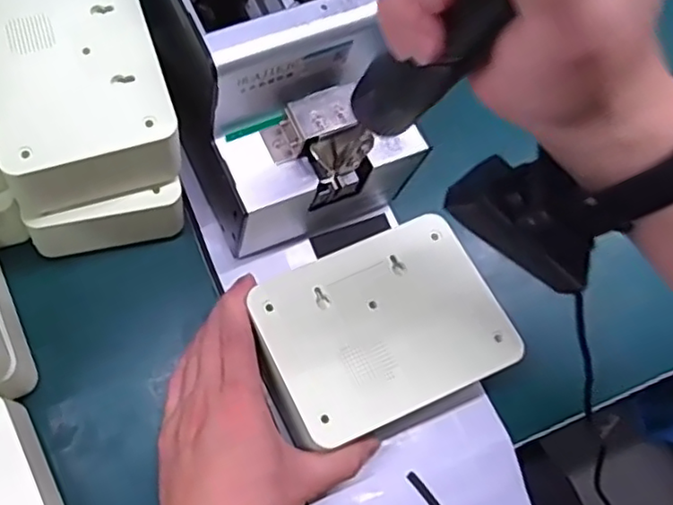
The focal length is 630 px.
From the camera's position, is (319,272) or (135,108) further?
(319,272)

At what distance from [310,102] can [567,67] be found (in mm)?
178

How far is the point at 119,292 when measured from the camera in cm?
41.3

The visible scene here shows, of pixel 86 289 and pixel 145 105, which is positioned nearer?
pixel 145 105

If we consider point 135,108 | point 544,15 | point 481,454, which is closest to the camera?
point 544,15

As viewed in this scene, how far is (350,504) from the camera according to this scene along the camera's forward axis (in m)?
0.395

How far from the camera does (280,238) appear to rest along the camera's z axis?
444mm

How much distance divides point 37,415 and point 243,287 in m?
0.154

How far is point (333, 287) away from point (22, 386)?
203mm

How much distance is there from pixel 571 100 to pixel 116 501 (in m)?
0.324

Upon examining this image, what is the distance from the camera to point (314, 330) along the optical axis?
1.240 ft

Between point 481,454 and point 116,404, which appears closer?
point 116,404

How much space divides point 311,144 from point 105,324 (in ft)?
0.601

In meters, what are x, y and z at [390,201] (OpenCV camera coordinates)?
(0.033, -0.037, 0.476)

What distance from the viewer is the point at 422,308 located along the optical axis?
397 mm

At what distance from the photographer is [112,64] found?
0.343m

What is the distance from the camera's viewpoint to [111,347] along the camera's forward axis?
15.80 inches

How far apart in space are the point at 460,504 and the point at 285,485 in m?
0.131

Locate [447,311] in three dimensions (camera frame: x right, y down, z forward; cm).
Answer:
(6.0, 3.5, 39.9)

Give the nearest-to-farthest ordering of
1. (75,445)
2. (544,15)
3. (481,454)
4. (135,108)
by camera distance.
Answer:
(544,15)
(135,108)
(75,445)
(481,454)

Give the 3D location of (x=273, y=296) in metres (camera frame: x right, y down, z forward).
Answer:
(-0.041, 0.027, 0.380)

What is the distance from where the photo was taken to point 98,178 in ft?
1.119

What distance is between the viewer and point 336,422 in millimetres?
362
